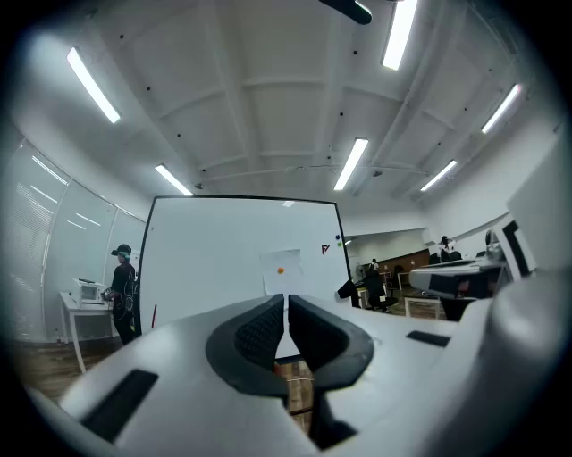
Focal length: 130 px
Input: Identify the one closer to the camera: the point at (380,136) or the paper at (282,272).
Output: The paper at (282,272).
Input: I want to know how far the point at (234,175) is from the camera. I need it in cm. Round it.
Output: 326 centimetres.
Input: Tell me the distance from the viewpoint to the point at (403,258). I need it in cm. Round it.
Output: 393 centimetres.
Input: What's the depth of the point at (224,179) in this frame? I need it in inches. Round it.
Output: 135 inches.
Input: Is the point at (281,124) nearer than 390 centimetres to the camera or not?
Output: Yep.
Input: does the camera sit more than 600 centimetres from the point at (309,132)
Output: Nope.
